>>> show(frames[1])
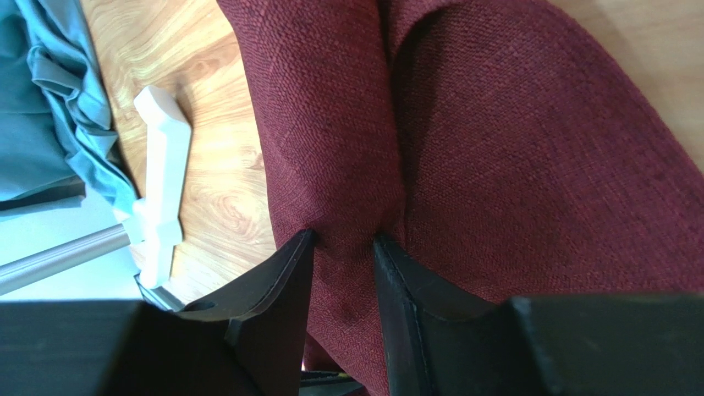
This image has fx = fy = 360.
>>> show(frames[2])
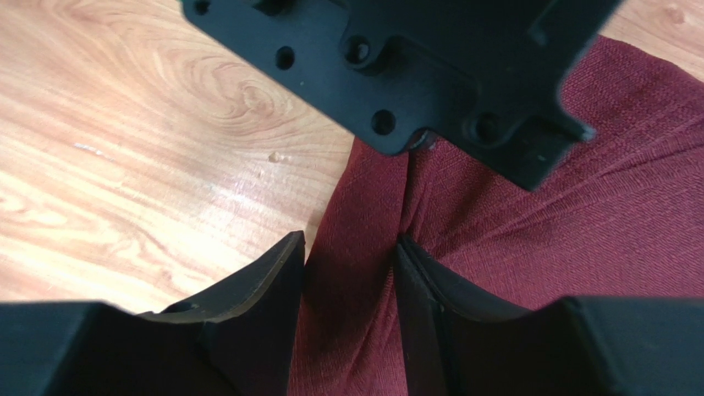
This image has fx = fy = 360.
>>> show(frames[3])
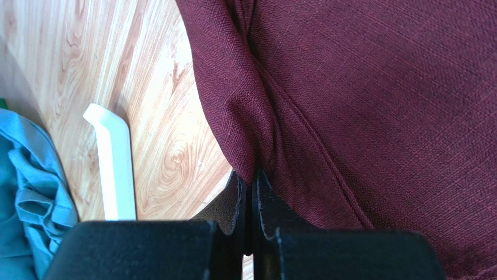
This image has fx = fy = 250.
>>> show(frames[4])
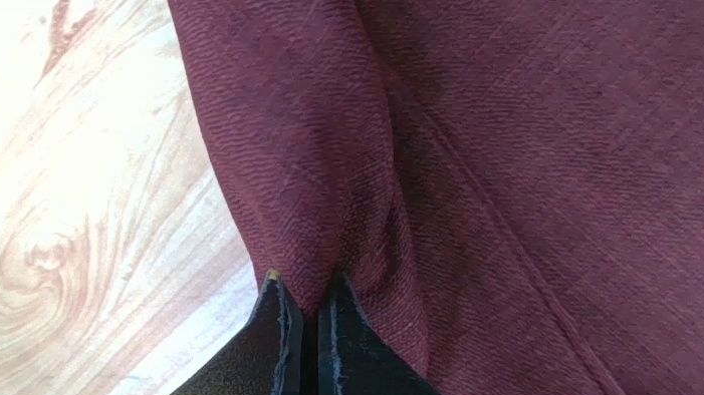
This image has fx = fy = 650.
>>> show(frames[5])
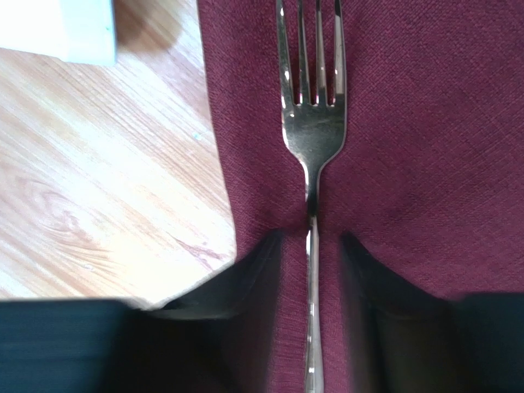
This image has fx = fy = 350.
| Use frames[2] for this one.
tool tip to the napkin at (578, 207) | 103 mm |
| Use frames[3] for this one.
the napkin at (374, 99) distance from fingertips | 77 mm |
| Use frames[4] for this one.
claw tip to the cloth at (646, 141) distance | 79 mm |
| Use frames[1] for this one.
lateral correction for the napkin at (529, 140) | right |
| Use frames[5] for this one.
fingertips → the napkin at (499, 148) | 81 mm |
